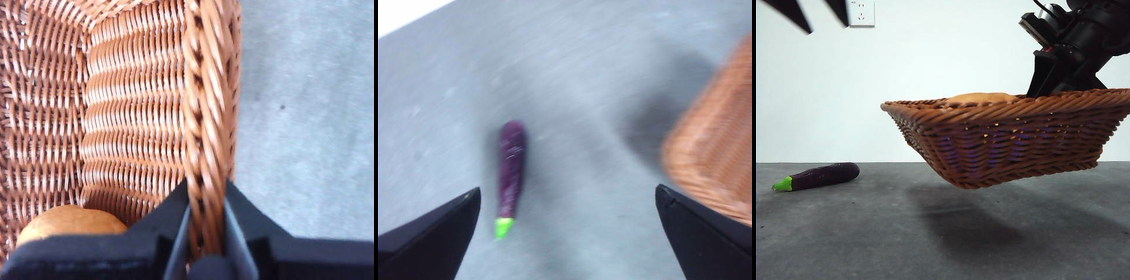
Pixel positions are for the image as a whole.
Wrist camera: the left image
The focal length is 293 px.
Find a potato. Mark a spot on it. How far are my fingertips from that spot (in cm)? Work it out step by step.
Where the fingertips would meet: at (209, 179), depth: about 13.4 cm
Potato: at (70, 223), depth: about 16.9 cm
Ahead = object depth - fingertip depth = 16.9 - 13.4 = 3.5 cm
Right of the fingertips: about -7.9 cm
Down from the fingertips: about 3.2 cm
Total distance = sqrt(ahead^2 + right^2 + down^2) = sqrt(3.5^2 + (-7.9)^2 + 3.2^2) = 9.2 cm
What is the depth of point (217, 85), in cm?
9.6
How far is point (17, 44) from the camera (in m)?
0.213
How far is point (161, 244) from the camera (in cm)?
6.2
